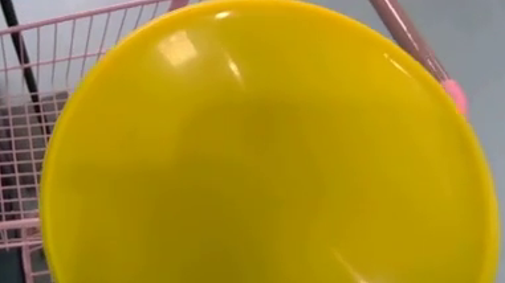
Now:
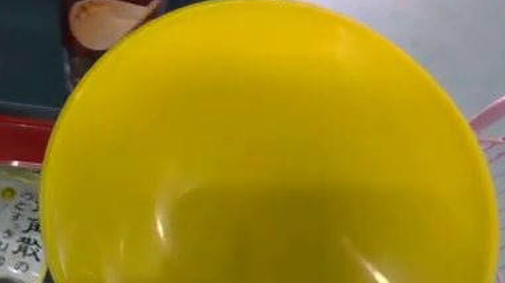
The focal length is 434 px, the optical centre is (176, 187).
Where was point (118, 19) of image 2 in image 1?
out of view
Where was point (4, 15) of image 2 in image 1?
out of view
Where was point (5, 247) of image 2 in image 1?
out of view
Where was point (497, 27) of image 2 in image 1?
out of view
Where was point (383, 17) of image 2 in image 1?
out of view
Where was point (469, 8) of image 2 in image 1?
out of view
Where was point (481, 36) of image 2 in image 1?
out of view
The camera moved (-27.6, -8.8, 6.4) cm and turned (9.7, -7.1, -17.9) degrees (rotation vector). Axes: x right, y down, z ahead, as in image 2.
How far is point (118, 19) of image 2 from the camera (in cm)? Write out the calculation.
Same point in image 1: out of view, so can't triangulate
Depth ≈ 24.2 cm
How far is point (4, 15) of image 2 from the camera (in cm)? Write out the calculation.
Same point in image 1: out of view, so can't triangulate
Depth ≈ 36.9 cm
